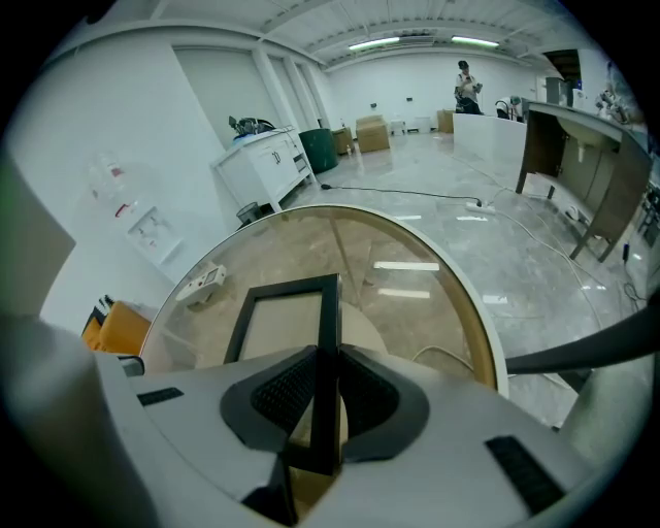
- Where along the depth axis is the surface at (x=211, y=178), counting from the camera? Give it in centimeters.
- The camera is 116.2 centimeters from the surface at (x=211, y=178).
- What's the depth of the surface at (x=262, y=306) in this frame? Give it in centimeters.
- The surface at (x=262, y=306) sits about 14.6 centimeters away.
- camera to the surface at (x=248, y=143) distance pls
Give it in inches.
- It's 38.9 inches away.
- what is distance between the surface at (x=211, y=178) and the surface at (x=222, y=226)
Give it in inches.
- Straight line: 18.9 inches.
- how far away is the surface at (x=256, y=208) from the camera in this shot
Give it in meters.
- 1.309 meters.
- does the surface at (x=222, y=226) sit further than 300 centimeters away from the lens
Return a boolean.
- False
